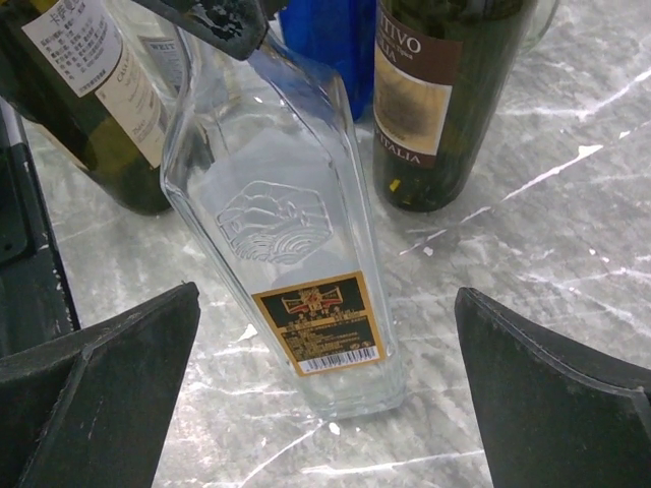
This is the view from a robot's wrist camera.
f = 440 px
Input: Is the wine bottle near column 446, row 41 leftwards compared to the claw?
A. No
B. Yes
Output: A.
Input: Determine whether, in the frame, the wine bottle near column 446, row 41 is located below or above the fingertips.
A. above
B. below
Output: A.
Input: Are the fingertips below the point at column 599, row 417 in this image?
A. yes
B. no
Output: B.
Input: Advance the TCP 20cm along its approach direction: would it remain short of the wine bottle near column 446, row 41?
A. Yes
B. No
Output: B.
